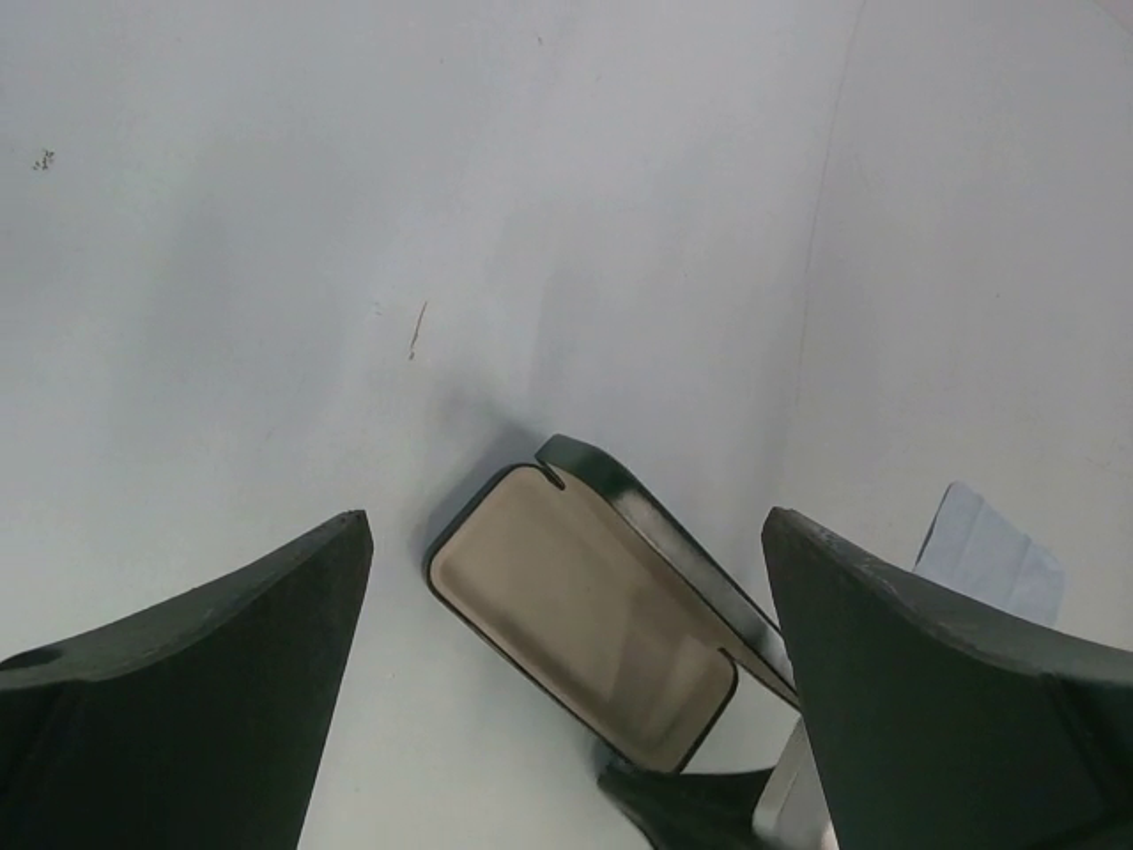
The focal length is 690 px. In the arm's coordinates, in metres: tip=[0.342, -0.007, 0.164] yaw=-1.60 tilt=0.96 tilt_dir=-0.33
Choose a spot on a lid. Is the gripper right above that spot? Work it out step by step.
Lid: at (563, 562)
Going straight down, the gripper lands at: (424, 479)
Error right in the image ≈ 0.063 m
Error up in the image ≈ -0.039 m
Image right, in the arm's axes = (cos(yaw), sin(yaw)) = (cos(-1.60), sin(-1.60)) = (-0.029, -1.000)
Image up, in the arm's axes = (-sin(yaw), cos(yaw)) = (1.000, -0.029)
Move = error right × image right + error up × image up = 0.063 × (-0.029, -1.000) + (-0.039) × (1.000, -0.029) = (-0.041, -0.062) m
Target = tip + move = (0.342, -0.007) + (-0.041, -0.062) = (0.301, -0.069) m
Length of the move = √((-0.041)² + (-0.062)²) = 0.074 m
Lined up (within 0.02 m)? 0.074 ≥ 0.02, so no
